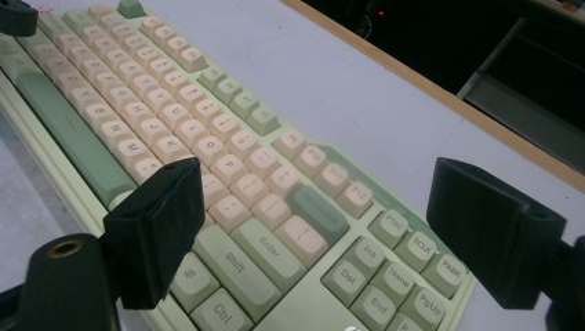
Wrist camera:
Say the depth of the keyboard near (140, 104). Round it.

The camera's distance to the keyboard near (140, 104) comes out to 20 cm.

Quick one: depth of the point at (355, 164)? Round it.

From the viewpoint of this photo, the point at (355, 164) is 21 cm away.

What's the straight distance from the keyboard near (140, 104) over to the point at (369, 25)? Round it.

The distance separating the keyboard near (140, 104) and the point at (369, 25) is roughly 186 cm.

